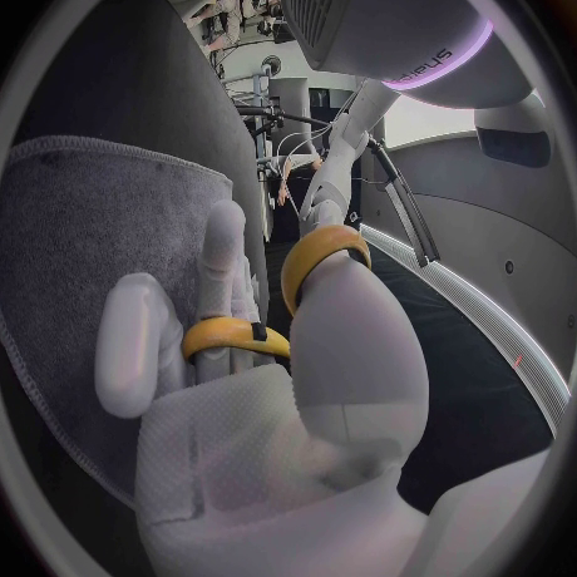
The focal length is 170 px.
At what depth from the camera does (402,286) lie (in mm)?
1483

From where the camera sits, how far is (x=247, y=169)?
44.1 cm

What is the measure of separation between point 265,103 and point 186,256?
4.693 ft

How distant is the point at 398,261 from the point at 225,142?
83.90 inches

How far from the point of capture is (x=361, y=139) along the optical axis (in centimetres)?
42.0

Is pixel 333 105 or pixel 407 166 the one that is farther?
pixel 333 105

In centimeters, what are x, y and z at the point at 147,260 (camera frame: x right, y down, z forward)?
(-10.1, -1.6, 9.4)

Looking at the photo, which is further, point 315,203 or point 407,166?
point 407,166

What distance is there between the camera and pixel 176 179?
4.92 inches

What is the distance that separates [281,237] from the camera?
2.592m

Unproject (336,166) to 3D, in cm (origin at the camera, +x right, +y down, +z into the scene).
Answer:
(12.9, -25.6, 39.0)

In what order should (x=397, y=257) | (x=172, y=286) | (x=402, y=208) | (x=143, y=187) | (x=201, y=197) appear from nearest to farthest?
(x=143, y=187) → (x=172, y=286) → (x=201, y=197) → (x=402, y=208) → (x=397, y=257)

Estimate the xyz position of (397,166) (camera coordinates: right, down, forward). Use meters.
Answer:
(1.281, -1.136, 1.548)

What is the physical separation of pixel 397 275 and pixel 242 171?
5.964 feet

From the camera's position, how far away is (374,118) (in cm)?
37.1

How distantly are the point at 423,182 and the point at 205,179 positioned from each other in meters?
1.939

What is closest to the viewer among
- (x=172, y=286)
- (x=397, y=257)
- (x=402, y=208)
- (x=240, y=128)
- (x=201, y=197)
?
(x=172, y=286)

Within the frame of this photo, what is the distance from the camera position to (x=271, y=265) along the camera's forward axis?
6.505 ft

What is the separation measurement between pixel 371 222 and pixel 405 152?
101.8 centimetres

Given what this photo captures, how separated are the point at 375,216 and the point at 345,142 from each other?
2.138 metres

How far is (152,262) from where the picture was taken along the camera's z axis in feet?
0.327

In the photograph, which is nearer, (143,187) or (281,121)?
(143,187)

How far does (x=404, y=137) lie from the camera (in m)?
1.305
